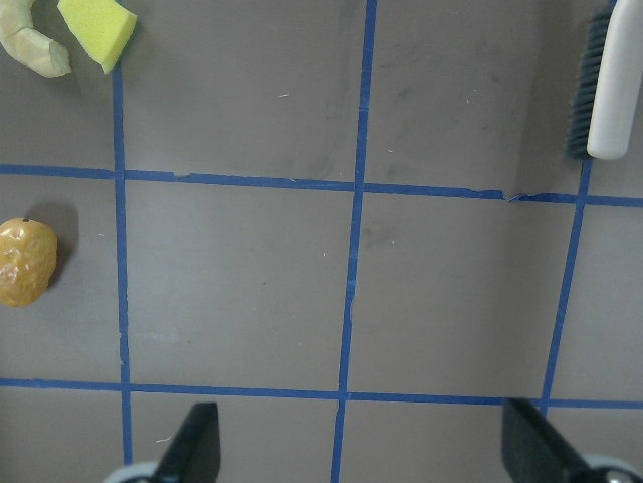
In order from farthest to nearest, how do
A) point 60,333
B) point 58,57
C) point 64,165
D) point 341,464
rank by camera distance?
point 341,464, point 60,333, point 64,165, point 58,57

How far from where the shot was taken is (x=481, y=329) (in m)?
0.52

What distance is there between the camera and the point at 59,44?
17.37 inches

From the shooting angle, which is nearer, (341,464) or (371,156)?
(371,156)

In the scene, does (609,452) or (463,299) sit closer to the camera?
(463,299)

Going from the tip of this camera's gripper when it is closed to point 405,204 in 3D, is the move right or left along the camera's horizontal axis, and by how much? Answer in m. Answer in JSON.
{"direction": "right", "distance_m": 0.074}

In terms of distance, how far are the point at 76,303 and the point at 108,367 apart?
81mm

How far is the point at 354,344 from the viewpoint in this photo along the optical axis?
0.52m

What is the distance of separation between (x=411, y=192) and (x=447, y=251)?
2.96 inches

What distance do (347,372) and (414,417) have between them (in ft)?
0.32

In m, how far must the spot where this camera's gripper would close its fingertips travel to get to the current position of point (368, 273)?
0.35

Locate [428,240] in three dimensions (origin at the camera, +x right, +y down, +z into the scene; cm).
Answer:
(11.3, -0.2, 49.8)

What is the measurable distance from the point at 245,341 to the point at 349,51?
322 millimetres

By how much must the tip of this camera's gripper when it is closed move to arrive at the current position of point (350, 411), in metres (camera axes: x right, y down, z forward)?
(0.019, 0.137, 0.381)

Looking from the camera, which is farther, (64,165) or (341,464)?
(341,464)

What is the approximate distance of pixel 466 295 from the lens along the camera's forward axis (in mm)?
513

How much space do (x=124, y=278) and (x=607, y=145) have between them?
0.50m

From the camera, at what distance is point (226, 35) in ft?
1.47

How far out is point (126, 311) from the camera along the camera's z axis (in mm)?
509

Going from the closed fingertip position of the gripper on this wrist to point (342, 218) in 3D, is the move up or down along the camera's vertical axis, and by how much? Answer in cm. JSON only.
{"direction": "up", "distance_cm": 8.3}

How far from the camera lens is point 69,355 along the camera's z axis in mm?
519

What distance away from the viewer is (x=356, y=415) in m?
0.54

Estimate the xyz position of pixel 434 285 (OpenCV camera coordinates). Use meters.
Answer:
(0.122, 0.046, 0.509)

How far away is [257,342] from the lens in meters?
0.52

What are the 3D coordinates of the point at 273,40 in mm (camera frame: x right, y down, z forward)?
(-47, -195, 450)

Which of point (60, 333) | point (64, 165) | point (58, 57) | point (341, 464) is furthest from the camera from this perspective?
point (341, 464)

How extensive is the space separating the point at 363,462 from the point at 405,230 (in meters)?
0.28
